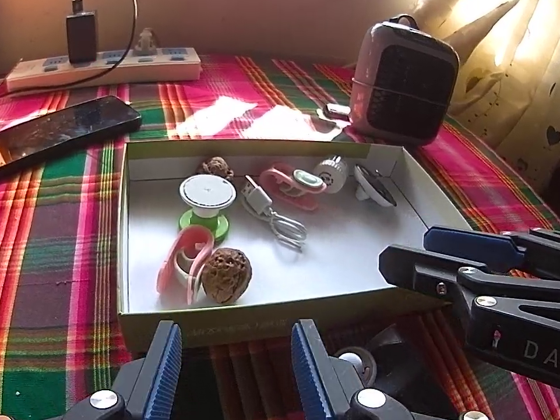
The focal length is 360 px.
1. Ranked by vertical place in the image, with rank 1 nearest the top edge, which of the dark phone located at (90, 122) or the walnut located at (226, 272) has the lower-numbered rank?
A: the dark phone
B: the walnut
A: the dark phone
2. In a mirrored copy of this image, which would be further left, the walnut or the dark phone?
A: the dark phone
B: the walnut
B: the walnut
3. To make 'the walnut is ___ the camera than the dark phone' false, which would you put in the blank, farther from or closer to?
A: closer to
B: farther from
B: farther from
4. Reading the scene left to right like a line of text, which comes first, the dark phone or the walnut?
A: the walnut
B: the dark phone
B: the dark phone
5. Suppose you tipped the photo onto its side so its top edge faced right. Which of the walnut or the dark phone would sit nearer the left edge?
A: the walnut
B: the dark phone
A: the walnut
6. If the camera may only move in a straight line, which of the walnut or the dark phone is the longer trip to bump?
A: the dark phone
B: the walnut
A: the dark phone
